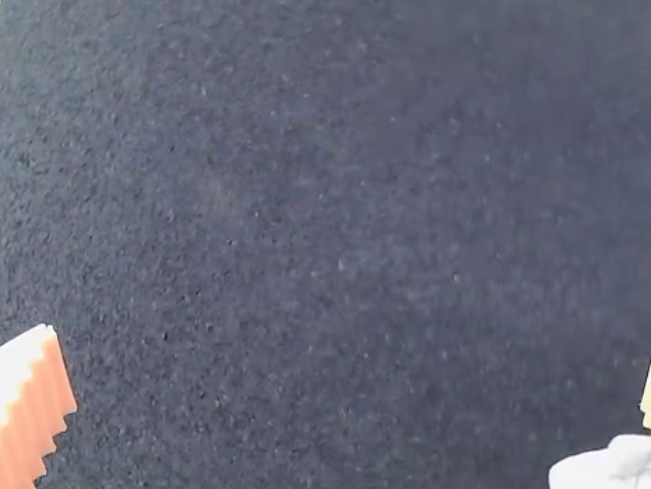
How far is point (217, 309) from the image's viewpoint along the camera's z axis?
0.849 feet

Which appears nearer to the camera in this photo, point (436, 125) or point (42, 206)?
point (42, 206)

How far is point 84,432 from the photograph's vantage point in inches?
9.12

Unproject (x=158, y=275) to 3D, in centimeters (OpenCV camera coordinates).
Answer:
(-5.8, 1.1, 26.4)

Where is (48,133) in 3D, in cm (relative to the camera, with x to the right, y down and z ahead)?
(-11.4, -4.4, 29.3)

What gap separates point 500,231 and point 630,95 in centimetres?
11.0

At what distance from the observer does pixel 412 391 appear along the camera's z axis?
0.818 feet

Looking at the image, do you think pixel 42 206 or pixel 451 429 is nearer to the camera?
pixel 451 429

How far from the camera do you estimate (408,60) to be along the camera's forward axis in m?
0.327

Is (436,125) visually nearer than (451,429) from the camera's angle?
No

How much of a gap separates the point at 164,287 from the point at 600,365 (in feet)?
0.513

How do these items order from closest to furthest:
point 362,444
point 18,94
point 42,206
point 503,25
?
point 362,444 → point 42,206 → point 18,94 → point 503,25

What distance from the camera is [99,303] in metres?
0.256

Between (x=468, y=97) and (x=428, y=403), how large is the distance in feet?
0.451

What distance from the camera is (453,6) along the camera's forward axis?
350 millimetres

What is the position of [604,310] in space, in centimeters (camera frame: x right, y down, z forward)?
(10.3, 2.5, 27.0)

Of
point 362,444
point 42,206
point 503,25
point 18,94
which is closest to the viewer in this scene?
point 362,444

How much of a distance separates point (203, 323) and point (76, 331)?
0.148 ft

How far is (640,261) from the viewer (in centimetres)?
28.3

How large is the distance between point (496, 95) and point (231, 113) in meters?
0.113

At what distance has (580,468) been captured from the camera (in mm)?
231

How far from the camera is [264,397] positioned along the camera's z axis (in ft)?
0.801

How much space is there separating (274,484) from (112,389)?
6.1 cm
